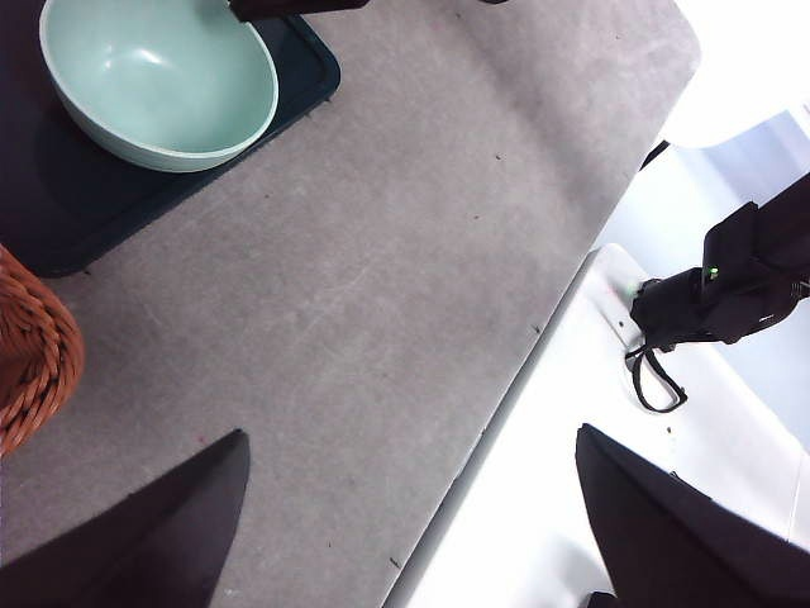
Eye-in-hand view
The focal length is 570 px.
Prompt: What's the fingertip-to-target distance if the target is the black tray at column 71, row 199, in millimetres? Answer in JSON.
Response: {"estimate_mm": 286}

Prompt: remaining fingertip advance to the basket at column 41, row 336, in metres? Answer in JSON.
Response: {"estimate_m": 0.120}

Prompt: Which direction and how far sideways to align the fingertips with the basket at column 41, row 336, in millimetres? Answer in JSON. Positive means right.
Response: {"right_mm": -159}

